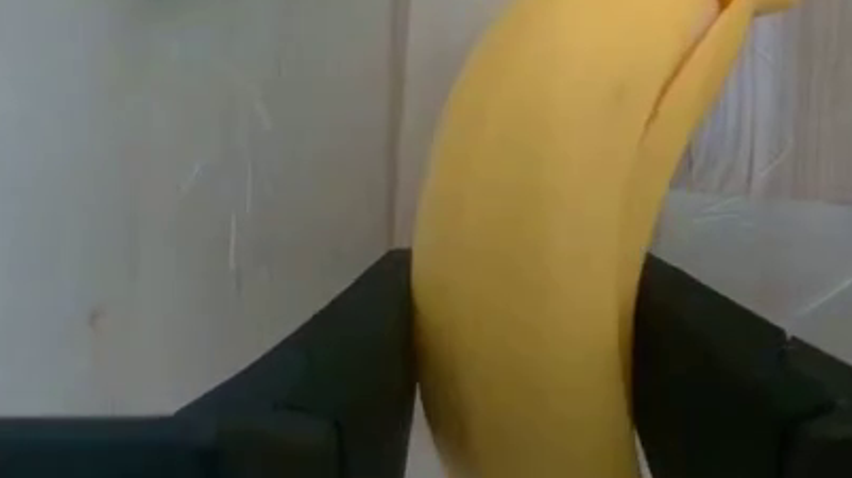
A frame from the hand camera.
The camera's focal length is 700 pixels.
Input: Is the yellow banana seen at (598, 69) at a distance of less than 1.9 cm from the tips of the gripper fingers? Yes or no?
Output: No
